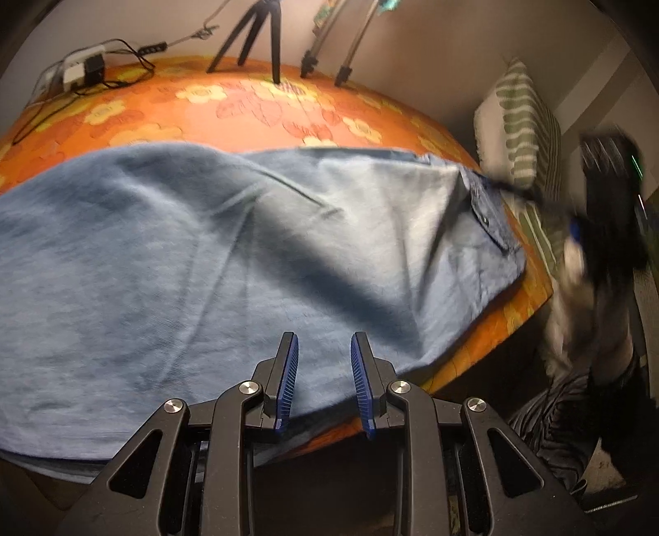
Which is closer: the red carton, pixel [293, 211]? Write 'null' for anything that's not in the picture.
null
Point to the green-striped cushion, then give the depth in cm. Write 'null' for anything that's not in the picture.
[519, 123], 48.3 cm
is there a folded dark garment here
Nope
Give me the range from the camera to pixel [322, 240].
It's 18.9 cm away.
